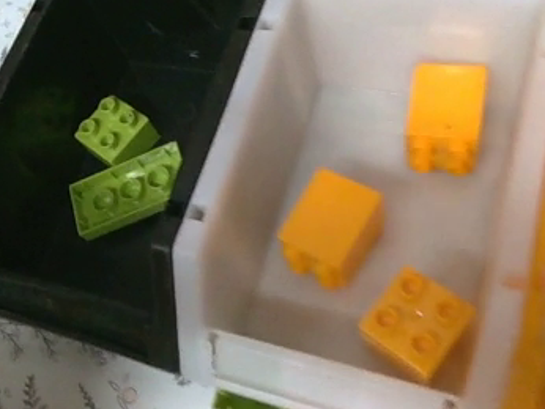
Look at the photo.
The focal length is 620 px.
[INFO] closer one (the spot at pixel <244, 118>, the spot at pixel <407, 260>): the spot at pixel <244, 118>
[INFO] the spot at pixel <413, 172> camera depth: 30.4 cm
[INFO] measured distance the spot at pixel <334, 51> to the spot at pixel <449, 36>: 5.6 cm
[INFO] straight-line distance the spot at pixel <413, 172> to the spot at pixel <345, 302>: 7.3 cm
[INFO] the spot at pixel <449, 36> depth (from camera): 27.4 cm
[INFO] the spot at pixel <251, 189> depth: 26.4 cm
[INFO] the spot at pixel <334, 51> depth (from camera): 30.6 cm
